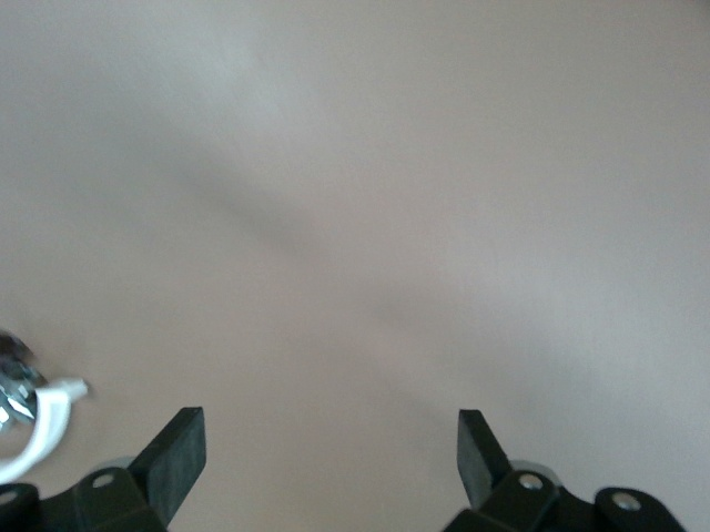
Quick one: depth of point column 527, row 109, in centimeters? 33.3
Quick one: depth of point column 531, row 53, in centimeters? 32.6
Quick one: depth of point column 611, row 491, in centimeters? 10.2
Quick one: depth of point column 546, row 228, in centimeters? 34.8
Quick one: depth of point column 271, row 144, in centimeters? 34.3
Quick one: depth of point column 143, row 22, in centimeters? 33.0
